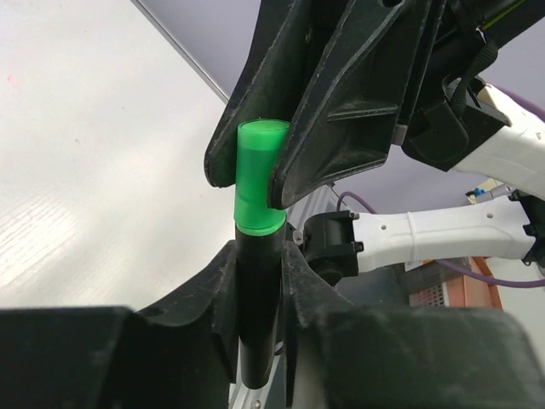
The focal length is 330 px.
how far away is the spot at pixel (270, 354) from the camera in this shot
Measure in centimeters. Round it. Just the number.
13
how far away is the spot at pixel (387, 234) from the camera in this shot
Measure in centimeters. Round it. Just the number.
40
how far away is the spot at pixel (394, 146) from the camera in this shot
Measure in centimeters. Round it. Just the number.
66
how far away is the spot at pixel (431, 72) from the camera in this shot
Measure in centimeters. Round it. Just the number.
22
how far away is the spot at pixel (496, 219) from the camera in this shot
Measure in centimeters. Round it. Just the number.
37
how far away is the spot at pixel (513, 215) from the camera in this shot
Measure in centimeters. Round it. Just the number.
37
